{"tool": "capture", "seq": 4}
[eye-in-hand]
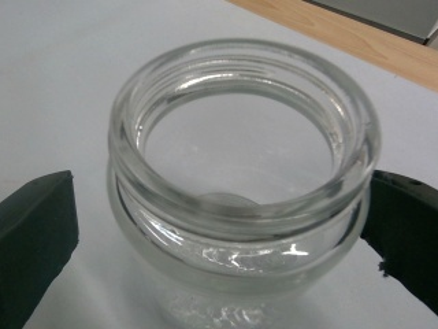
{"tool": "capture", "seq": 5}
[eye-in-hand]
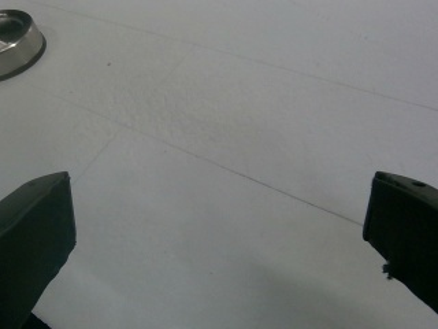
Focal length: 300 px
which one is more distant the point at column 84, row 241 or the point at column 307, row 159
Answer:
The point at column 307, row 159.
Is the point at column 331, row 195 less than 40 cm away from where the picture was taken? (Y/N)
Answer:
Y.
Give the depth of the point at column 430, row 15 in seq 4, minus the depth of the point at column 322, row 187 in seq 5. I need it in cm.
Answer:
121.3 cm.
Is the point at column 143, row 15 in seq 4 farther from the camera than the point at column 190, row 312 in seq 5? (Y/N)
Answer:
Y.
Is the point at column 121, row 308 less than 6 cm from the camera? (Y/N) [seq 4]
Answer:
N.
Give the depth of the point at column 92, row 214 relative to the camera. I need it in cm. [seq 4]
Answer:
Approximately 16.1 cm.
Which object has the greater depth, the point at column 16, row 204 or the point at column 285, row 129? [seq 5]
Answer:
The point at column 285, row 129.
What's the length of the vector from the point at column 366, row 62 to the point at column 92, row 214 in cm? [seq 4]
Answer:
Approximately 23.9 cm.
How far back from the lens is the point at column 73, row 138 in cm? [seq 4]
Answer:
Approximately 19.5 cm.
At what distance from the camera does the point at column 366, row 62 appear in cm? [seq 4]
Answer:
Approximately 25.4 cm.
